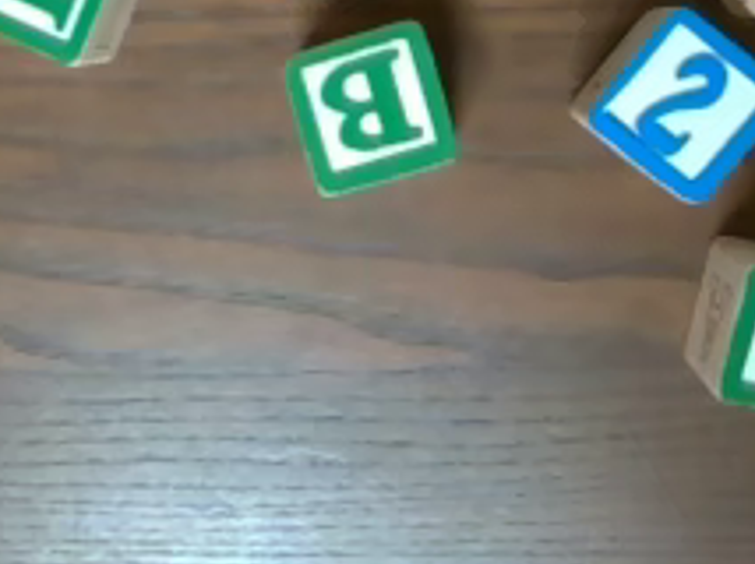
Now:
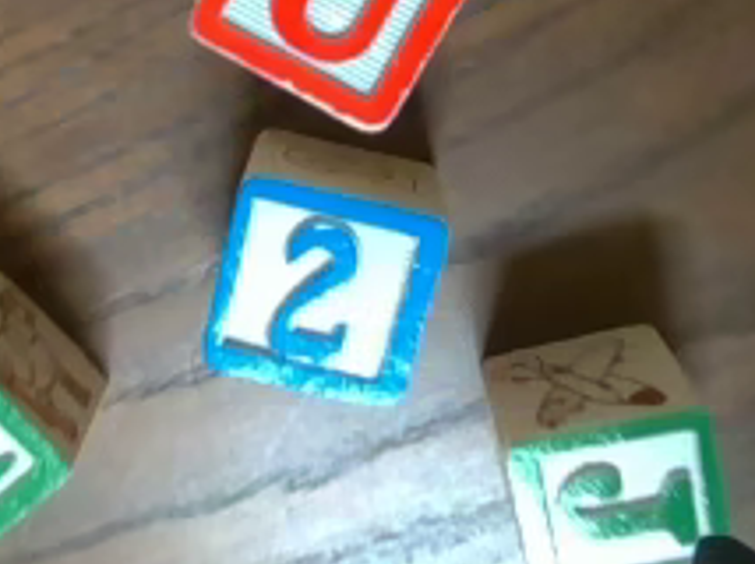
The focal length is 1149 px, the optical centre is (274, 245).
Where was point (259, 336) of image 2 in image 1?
[630, 120]
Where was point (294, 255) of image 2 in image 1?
[682, 74]
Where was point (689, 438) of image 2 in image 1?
out of view
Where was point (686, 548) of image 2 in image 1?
out of view
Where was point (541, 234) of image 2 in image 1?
out of view
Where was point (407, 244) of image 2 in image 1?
out of view
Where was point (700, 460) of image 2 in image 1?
out of view
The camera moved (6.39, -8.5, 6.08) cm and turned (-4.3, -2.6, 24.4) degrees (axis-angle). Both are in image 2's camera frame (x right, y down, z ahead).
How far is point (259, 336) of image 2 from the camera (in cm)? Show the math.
Match in image 1: (630, 120)
Lens distortion: small
Corrected for the turn = (630, 120) rotated by (4.3, 2.6, -24.4) degrees = (588, -120)
Parallax in y = -120 - 336 = -456 px
Pixels from centre = -120 - 245 = -365 px
Depth = (focal length * move down - pixels from centre * move ahead) / parallax = (1149 * (-8.5) - (-365) * 6.08) / (-456) = (-9766.5 - (-2219.2)) / (-456) = -7547.3 / (-456) = 16.6 cm
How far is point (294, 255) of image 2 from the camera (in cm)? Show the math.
Match in image 1: (682, 74)
Lens distortion: small
Corrected for the turn = (682, 74) rotated by (4.3, 2.6, -24.4) degrees = (619, -187)
Parallax in y = -187 - 255 = -442 px
Pixels from centre = -187 - 245 = -432 px
Depth = (focal length * move down - pixels from centre * move ahead) / parallax = (1149 * (-8.5) - (-432) * 6.08) / (-442) = (-9766.5 - (-2626.56)) / (-442) = -7139.94 / (-442) = 16.2 cm
